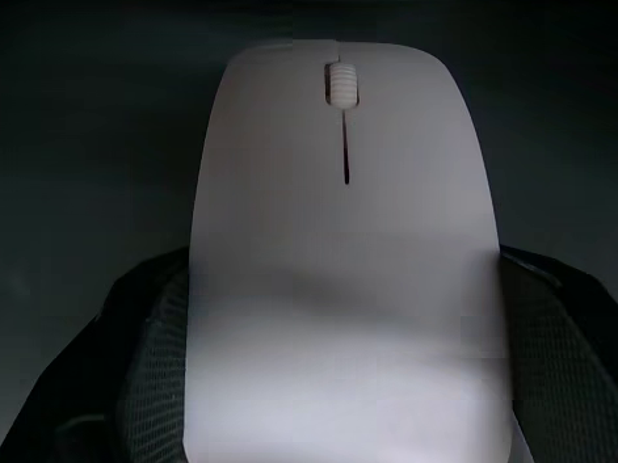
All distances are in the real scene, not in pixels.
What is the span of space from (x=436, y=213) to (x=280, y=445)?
0.153 ft

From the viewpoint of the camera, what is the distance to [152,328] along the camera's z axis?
68mm

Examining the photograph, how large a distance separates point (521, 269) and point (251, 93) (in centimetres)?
6.0

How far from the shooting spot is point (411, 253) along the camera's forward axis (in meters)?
0.088

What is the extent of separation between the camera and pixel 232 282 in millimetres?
85

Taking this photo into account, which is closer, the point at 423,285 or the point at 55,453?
the point at 55,453

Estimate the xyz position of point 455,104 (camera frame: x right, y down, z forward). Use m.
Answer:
(0.031, -0.027, 0.110)

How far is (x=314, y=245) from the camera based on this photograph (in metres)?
0.087

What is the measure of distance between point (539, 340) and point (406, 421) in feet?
0.075

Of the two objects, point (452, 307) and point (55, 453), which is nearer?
point (55, 453)

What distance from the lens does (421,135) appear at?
0.103 metres

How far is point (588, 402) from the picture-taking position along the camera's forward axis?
6.6 cm

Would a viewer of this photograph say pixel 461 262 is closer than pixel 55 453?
No

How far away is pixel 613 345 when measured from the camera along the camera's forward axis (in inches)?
2.57

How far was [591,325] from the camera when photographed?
0.068 meters

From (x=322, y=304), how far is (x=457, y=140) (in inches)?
1.81

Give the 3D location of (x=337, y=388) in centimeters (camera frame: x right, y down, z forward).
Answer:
(0.4, 2.4, 7.9)

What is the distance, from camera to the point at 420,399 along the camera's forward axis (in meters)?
0.079

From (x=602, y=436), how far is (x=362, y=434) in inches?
1.25

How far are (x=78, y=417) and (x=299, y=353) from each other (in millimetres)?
33

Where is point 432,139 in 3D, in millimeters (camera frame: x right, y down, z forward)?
(24, -18, 103)
